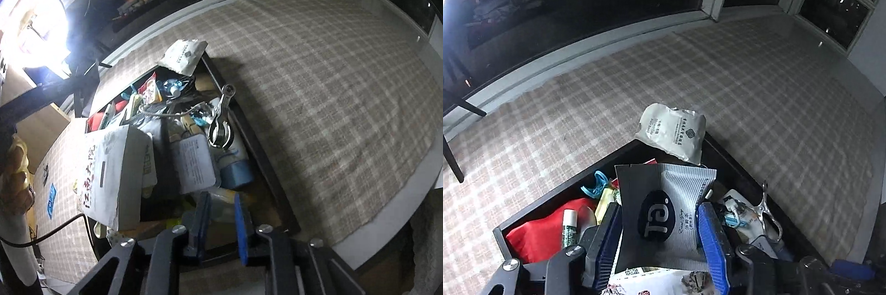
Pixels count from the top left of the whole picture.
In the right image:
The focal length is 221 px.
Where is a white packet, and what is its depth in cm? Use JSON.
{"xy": [672, 131], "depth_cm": 29.1}
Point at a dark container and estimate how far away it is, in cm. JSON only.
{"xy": [535, 212], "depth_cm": 23.7}
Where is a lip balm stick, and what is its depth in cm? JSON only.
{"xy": [568, 228], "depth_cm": 21.9}
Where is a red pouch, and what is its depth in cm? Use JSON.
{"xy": [538, 237], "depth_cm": 21.6}
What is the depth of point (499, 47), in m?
0.34
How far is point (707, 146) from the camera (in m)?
0.31
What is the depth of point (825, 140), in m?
0.43
